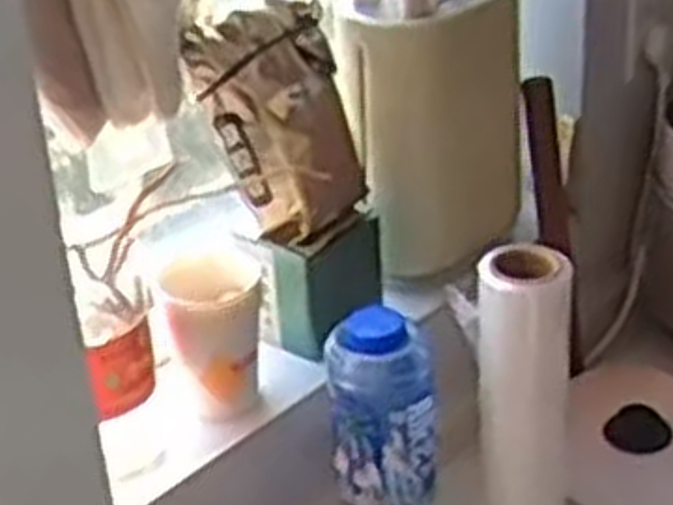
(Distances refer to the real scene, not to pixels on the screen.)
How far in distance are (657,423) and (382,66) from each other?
36.0 centimetres

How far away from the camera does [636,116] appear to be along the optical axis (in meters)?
1.186

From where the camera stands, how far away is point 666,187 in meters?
1.134

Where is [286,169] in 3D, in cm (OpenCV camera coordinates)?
(-3.4, -5.7, 94.5)

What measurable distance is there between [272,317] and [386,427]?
15.4 cm

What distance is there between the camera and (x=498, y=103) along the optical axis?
1.098 metres

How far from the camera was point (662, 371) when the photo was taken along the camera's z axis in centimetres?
112.2

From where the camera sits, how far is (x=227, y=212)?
984 millimetres

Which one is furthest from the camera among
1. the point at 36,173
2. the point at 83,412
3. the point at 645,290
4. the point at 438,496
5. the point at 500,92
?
the point at 645,290

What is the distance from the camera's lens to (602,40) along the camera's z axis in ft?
3.645

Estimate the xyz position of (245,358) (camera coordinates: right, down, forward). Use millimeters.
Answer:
(-62, 74, 946)

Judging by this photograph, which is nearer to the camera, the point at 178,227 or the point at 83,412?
the point at 83,412

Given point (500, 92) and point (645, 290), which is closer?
point (500, 92)

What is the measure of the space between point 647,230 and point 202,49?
18.77 inches

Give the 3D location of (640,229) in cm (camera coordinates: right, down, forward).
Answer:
(27.5, -2.1, 121.3)

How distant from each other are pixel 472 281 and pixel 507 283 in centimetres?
6.2

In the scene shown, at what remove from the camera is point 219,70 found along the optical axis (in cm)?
93.5

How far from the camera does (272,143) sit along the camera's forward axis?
94.6cm

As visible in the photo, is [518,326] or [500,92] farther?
[500,92]

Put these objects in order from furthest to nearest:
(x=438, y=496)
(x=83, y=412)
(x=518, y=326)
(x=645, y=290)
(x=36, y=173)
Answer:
(x=645, y=290)
(x=438, y=496)
(x=518, y=326)
(x=83, y=412)
(x=36, y=173)

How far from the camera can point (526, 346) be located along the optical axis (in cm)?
90.1

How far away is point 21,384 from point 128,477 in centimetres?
25.5

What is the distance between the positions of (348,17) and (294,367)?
26.5 cm
